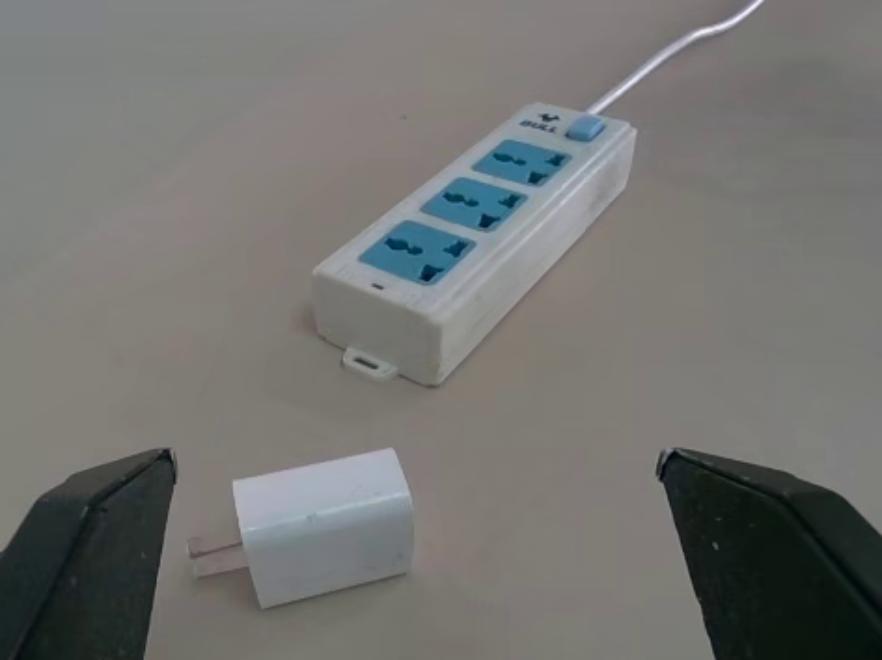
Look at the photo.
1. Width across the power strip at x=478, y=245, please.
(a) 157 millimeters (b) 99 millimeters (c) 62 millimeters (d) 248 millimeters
c
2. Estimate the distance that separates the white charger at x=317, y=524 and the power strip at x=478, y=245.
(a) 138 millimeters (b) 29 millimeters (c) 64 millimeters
a
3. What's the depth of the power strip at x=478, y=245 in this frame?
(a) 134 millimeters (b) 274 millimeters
b
